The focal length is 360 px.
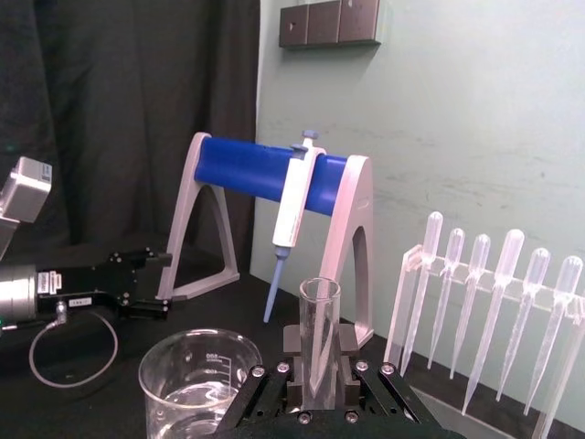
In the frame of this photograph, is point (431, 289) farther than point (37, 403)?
Yes

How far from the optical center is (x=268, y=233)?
3.637ft

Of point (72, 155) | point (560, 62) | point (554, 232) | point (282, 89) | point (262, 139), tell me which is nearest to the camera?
point (560, 62)

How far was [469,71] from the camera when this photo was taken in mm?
672

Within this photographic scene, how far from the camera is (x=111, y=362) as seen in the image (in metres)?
0.45

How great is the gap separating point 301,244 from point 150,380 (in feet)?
2.56

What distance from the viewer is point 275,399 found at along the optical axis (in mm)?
121

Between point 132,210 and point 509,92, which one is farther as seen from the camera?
point 132,210

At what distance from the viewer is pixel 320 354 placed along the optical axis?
5.51 inches

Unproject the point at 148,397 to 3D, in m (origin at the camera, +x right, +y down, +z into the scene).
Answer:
(-0.101, 0.125, 0.253)

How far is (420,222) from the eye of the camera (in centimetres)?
79.1

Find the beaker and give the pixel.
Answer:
(202, 380)

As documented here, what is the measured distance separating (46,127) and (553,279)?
3.268 feet

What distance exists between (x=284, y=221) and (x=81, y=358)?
311 mm

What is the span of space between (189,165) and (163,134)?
36.9 centimetres

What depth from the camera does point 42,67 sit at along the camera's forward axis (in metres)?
0.66

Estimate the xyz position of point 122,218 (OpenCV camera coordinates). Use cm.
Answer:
(-41.4, -0.6, 87.6)

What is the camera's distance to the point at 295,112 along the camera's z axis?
37.36 inches
